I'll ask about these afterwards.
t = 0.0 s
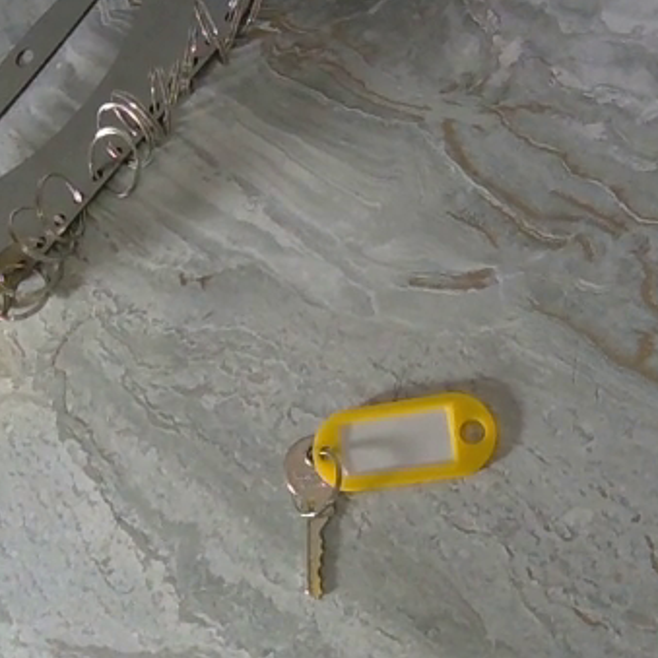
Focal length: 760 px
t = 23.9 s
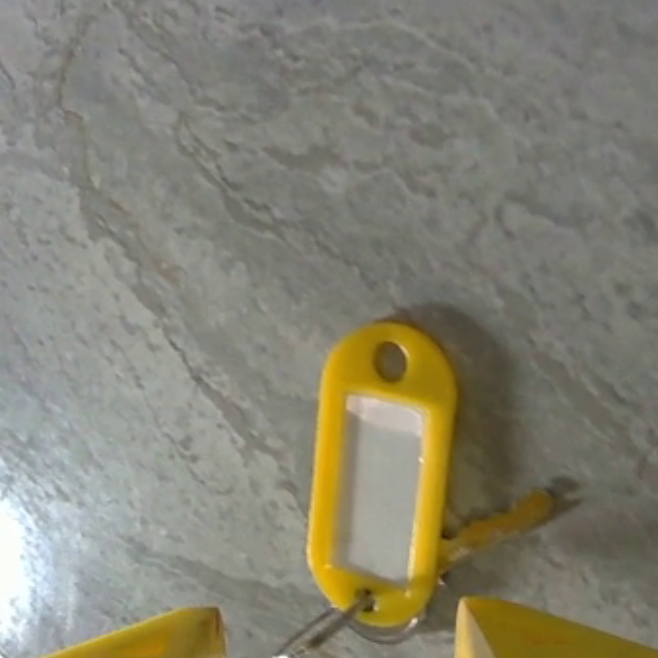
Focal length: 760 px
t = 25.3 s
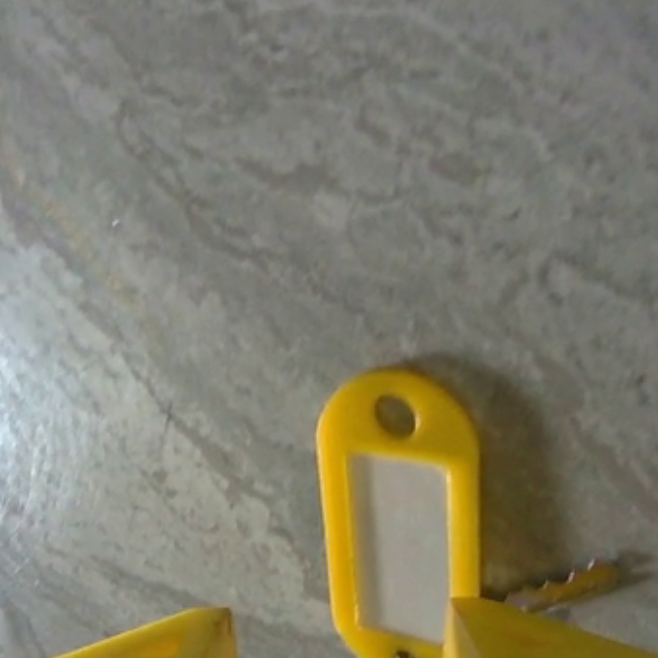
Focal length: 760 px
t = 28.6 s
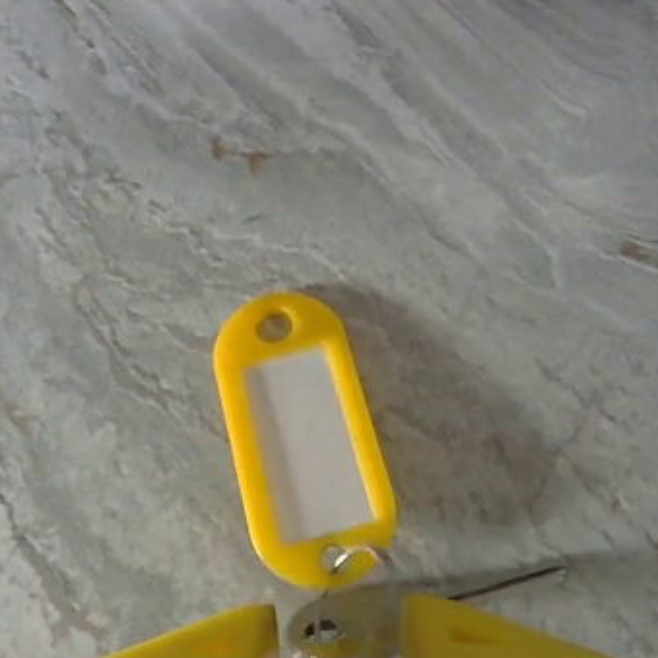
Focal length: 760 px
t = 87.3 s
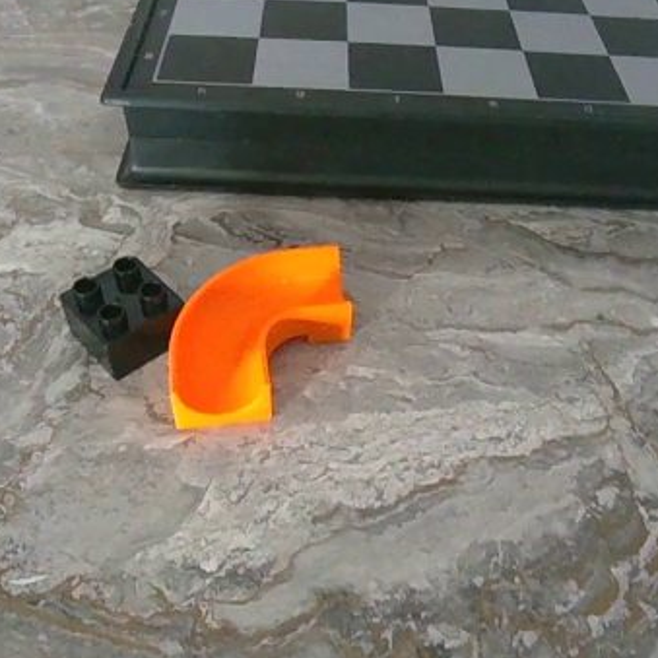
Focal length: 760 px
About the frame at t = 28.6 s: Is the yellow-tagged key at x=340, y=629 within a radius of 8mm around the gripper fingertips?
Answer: no
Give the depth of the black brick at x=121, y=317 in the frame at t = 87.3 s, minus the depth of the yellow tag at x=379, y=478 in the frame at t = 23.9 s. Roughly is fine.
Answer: 136mm
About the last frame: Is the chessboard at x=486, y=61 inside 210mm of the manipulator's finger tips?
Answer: no
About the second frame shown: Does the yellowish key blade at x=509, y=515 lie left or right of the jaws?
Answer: right
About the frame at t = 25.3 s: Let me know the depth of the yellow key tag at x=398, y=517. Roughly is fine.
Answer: 105mm
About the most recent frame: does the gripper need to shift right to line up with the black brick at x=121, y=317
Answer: no
